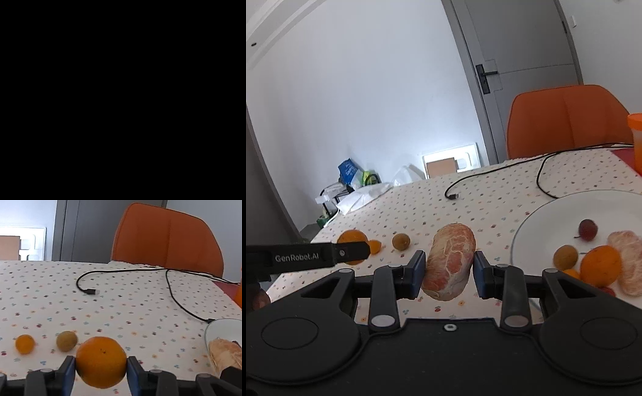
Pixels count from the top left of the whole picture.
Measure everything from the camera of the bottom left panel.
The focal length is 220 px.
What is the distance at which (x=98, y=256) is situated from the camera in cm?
184.2

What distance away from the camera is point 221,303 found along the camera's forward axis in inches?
20.41

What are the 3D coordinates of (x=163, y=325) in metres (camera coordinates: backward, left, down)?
(-0.379, -0.074, 0.047)

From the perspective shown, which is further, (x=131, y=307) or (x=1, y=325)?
(x=131, y=307)

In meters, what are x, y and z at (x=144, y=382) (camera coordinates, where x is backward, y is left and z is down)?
(-0.103, -0.012, 0.041)

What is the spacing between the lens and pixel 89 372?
128mm

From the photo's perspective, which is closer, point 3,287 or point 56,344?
point 56,344

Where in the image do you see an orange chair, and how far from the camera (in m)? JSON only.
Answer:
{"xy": [168, 241], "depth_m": 0.846}

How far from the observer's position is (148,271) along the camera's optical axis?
598 millimetres

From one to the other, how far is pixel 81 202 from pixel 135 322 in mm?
1466

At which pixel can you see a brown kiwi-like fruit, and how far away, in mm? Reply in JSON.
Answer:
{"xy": [67, 341], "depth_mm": 270}

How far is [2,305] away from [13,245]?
1412 millimetres

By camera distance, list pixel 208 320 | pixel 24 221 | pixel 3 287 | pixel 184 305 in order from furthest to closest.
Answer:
pixel 24 221 > pixel 184 305 > pixel 208 320 > pixel 3 287

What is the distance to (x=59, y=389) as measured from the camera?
9.2cm

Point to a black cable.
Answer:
(170, 288)

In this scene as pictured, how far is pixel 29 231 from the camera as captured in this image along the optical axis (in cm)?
154.8

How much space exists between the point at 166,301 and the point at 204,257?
0.50m

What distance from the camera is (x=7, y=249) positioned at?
5.005ft

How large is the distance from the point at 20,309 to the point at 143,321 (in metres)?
0.20

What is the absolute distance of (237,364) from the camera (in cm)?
16.9
